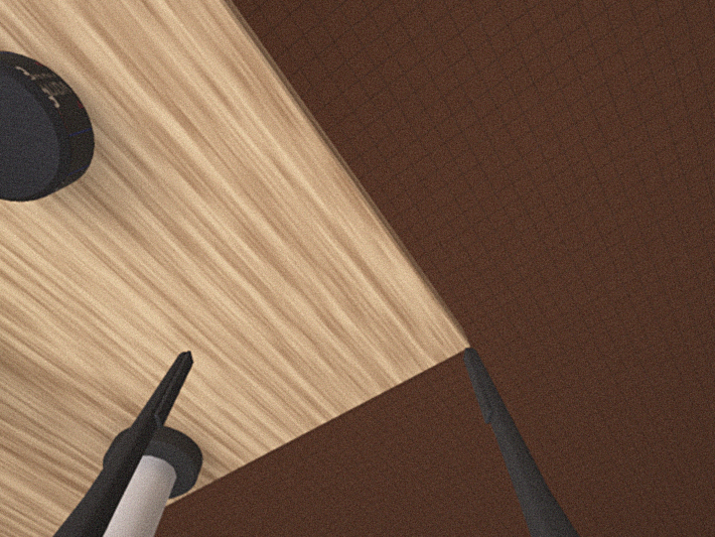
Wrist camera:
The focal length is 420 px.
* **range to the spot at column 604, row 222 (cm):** 99.8
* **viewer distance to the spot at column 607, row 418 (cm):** 131.5
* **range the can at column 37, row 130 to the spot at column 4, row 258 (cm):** 13.3
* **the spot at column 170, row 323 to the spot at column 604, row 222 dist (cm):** 100.5
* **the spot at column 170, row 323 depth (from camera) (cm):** 34.9
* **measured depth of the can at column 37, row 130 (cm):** 24.1
